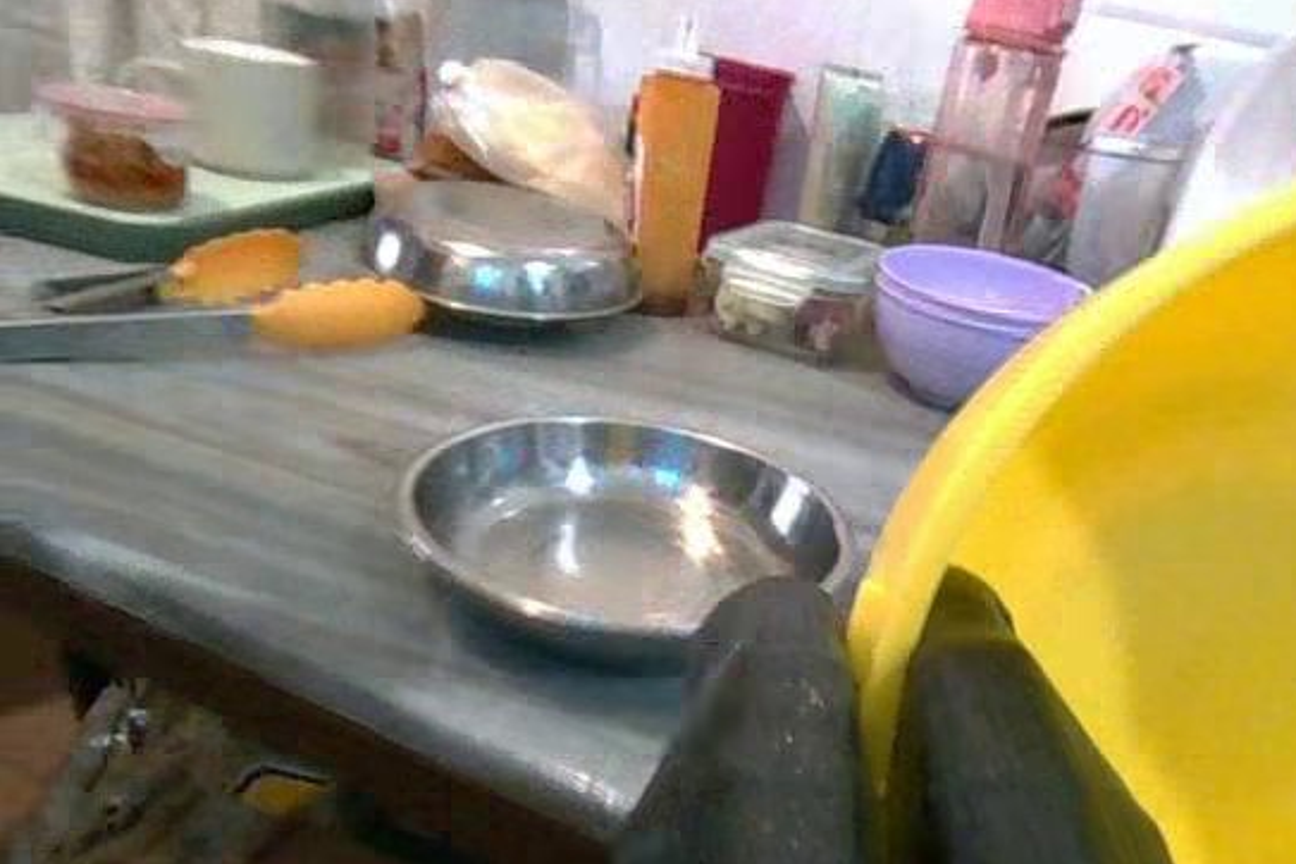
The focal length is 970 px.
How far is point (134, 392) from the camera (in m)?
0.450
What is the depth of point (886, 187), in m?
0.812
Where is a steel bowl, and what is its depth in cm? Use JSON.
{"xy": [600, 533], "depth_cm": 39.4}
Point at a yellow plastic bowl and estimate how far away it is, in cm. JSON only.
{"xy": [1230, 497], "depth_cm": 12.7}
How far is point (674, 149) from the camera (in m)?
0.648
